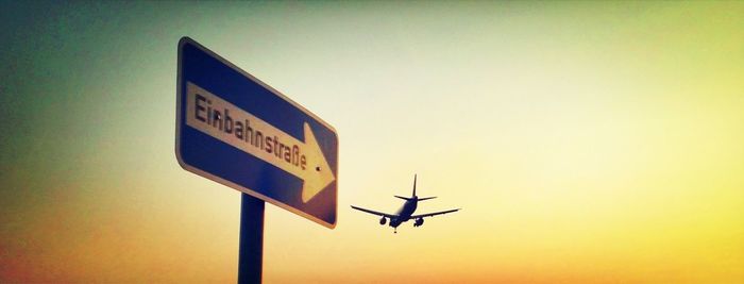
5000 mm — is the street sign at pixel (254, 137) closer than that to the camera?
Yes

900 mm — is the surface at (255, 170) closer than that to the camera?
No

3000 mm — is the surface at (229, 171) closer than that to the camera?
Yes

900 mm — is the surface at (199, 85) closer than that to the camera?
No

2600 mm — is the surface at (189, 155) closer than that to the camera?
Yes

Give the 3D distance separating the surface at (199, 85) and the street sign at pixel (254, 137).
23.6 cm or so.

